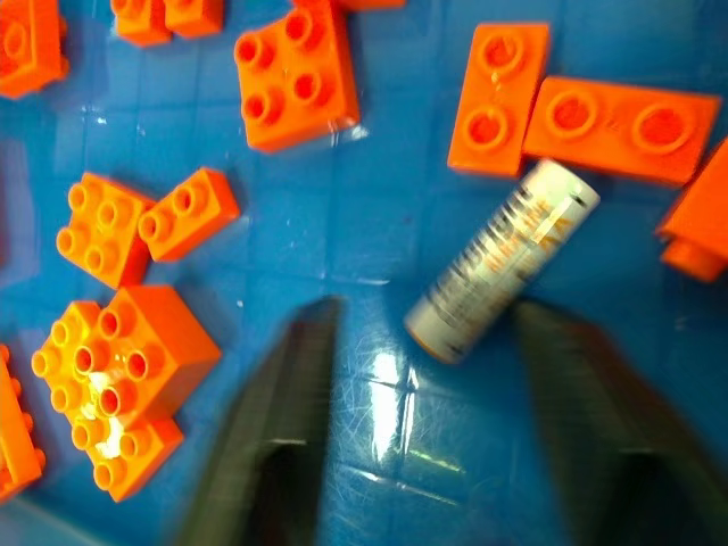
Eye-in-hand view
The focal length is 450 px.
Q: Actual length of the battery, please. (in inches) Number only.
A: 2.0
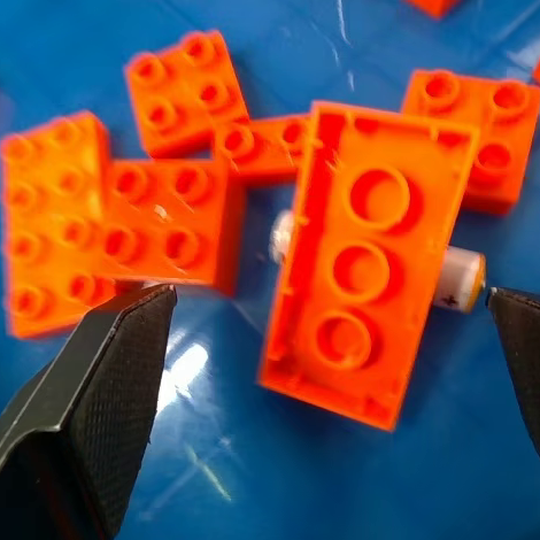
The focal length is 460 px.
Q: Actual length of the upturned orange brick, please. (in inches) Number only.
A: 2.6
